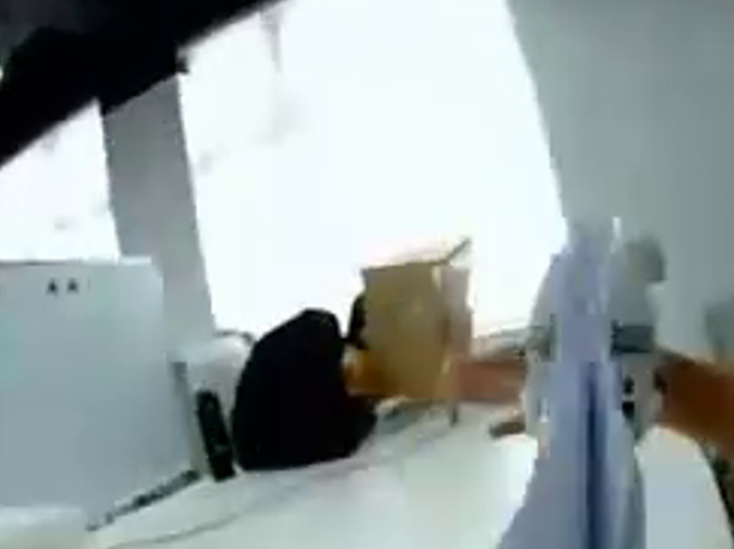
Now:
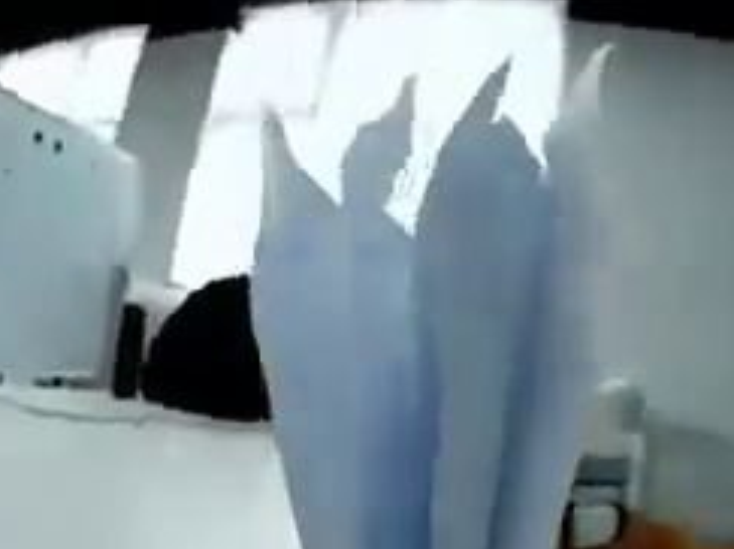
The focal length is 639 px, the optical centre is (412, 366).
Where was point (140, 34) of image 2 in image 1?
[95, 112]
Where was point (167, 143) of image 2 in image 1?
[162, 200]
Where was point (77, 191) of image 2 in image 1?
[106, 317]
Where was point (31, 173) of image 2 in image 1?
[58, 323]
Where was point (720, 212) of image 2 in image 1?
[706, 79]
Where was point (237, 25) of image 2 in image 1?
[182, 68]
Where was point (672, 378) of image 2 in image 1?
[716, 254]
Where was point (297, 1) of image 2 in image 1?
[228, 24]
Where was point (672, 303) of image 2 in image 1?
[691, 183]
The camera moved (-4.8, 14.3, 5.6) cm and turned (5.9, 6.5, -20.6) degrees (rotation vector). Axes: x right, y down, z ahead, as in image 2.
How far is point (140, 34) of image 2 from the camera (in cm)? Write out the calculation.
Same point in image 1: (95, 112)
Lens distortion: too large to triangulate
Depth: about 323.6 cm
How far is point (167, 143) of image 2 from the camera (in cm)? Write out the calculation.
Same point in image 1: (162, 200)
Lens distortion: too large to triangulate
Depth: about 306.1 cm
